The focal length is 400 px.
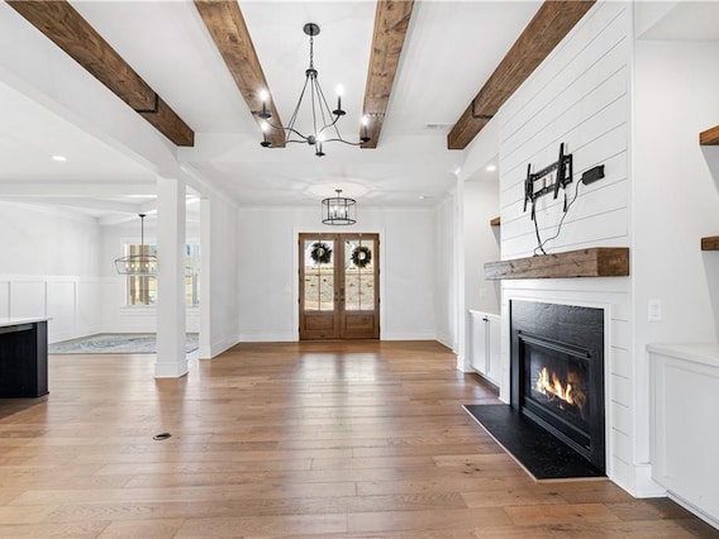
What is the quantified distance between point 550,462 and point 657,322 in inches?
44.5

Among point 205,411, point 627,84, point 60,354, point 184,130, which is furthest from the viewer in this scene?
point 60,354

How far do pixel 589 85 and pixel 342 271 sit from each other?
611 cm

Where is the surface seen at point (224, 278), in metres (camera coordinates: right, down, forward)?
(-2.40, 0.17, 7.05)

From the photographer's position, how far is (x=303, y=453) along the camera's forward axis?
282 cm

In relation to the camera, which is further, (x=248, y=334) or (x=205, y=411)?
(x=248, y=334)

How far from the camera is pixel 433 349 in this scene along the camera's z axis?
6.98m

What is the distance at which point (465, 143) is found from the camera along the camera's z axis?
16.3 feet

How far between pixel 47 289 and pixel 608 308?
9863 mm

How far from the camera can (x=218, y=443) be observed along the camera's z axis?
3002mm

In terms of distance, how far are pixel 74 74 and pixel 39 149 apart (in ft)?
8.56

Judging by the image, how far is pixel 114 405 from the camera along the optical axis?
396 cm

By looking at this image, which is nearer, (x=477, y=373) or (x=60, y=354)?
(x=477, y=373)

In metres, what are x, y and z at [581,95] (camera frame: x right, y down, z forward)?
(1.47, -1.16, 2.67)

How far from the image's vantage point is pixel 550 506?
2.17 metres

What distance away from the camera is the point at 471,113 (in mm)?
4172

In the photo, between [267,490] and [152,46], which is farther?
[152,46]

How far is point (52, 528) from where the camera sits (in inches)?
78.3

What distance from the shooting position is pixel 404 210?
828 cm

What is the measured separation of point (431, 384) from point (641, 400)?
259 centimetres

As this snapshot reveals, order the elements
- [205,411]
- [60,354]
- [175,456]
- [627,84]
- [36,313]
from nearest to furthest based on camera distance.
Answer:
1. [627,84]
2. [175,456]
3. [205,411]
4. [60,354]
5. [36,313]

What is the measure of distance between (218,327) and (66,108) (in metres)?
4.30

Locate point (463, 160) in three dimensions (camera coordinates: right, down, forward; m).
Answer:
(1.35, -1.42, 5.18)
